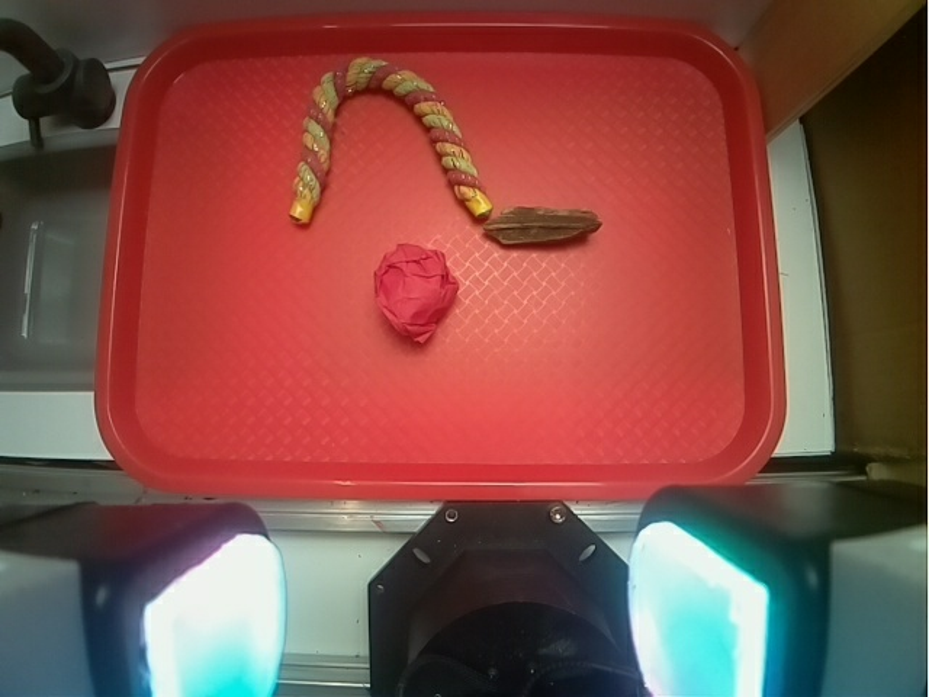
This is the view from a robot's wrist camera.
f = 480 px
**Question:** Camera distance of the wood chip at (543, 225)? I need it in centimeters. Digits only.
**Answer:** 29

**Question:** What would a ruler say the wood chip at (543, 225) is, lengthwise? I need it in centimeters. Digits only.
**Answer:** 7

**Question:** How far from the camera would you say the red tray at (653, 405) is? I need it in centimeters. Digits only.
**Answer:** 29

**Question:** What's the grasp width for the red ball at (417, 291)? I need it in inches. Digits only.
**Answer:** 2

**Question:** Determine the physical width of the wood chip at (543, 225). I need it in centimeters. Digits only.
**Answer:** 2

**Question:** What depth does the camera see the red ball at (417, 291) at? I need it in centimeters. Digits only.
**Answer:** 26

